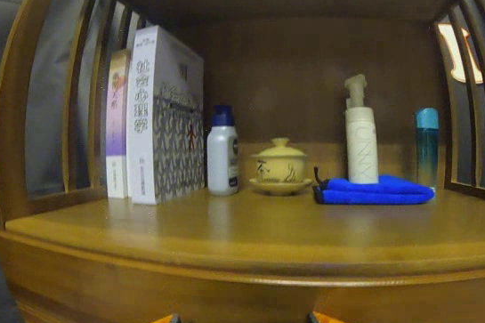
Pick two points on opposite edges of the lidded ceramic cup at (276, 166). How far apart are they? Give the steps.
Actual size ≈ 6.6 cm
Edges: (254, 166), (305, 166)
Size in pixels = 305 − 254 = 51 px
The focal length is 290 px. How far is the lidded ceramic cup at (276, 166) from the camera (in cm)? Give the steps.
Depth = focal length × actual size / size in pixels = 290 × 6.6 / 51 = 37.5 cm
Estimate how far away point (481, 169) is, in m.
0.311
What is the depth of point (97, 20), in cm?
29.7
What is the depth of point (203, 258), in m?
0.163
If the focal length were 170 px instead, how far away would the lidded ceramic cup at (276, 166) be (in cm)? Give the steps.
Depth = focal length × actual size / size in pixels = 170 × 6.6 / 51 = 22.0 cm
